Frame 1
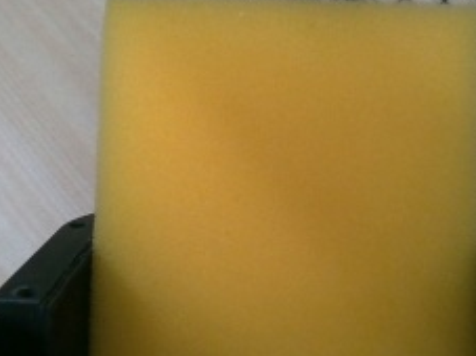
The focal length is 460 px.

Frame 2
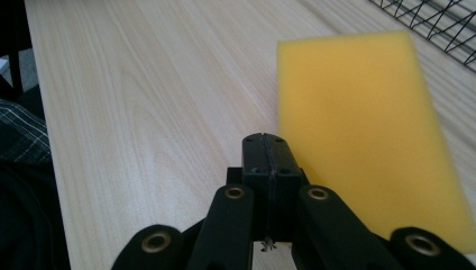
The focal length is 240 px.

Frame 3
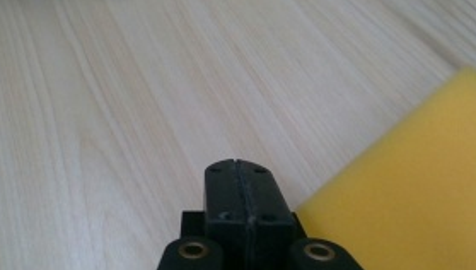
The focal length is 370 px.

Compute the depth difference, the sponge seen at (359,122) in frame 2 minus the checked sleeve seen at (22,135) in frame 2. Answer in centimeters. -12.1
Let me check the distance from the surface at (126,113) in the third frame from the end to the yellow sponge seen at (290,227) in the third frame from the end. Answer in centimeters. 3.2
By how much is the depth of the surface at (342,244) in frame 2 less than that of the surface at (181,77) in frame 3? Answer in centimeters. 12.4
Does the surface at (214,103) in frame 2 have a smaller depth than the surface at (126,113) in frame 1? No.
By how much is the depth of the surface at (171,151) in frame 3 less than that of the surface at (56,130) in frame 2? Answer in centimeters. 2.8
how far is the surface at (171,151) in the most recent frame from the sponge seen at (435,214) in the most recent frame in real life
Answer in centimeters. 9.7
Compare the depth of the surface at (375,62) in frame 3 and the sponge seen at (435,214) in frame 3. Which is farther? surface at (375,62) in frame 3
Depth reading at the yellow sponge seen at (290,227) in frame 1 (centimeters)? 7.2
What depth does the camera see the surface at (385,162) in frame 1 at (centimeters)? 7.4
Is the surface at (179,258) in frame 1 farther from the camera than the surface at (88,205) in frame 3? No.
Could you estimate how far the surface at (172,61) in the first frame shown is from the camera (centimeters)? 7.4
